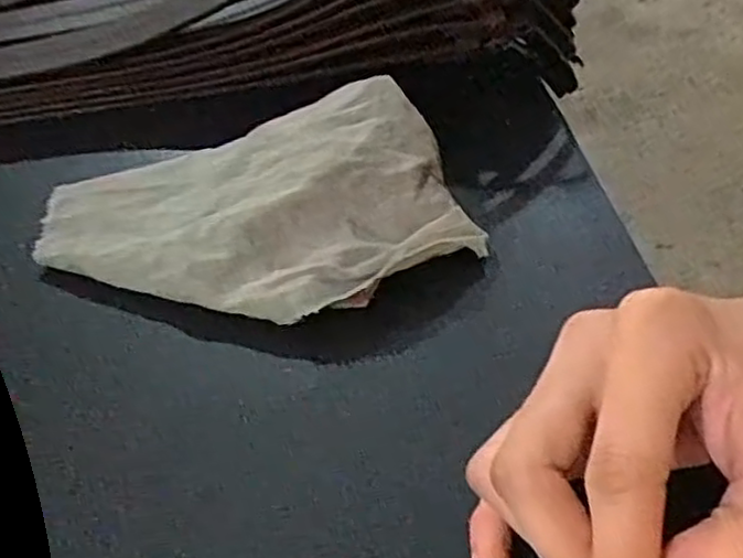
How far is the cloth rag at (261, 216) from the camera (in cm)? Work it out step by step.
Opposite edges: (36, 262), (429, 125)
Actual span ≈ 18.0 cm
Span in pixels = sqrt((429 - 36)^2 + (262 - 125)^2) = 416 px
Focal length ≈ 780 px
Distance = focal length * actual span / span in pixels = 780 * 18.0 / 416 = 33.8 cm
